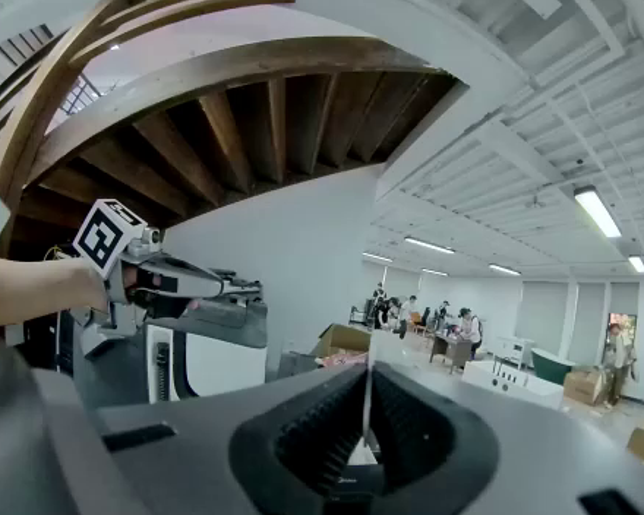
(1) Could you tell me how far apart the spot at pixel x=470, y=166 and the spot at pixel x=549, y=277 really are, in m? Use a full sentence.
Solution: A straight line from the spot at pixel x=470, y=166 to the spot at pixel x=549, y=277 would be 4.54 m long.
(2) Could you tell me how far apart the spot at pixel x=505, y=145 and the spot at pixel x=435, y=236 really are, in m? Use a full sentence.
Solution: A straight line from the spot at pixel x=505, y=145 to the spot at pixel x=435, y=236 would be 3.11 m long.
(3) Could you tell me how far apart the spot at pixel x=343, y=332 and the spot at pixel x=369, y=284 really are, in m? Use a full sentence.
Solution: A straight line from the spot at pixel x=343, y=332 to the spot at pixel x=369, y=284 would be 4.72 m long.
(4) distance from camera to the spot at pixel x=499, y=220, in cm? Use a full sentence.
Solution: The spot at pixel x=499, y=220 appears at a camera distance of 253 cm.
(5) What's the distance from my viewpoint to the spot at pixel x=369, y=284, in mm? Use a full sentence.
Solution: The depth of the spot at pixel x=369, y=284 is 6125 mm.
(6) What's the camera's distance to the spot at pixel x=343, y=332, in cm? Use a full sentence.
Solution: The distance from the camera to the spot at pixel x=343, y=332 is 157 cm.
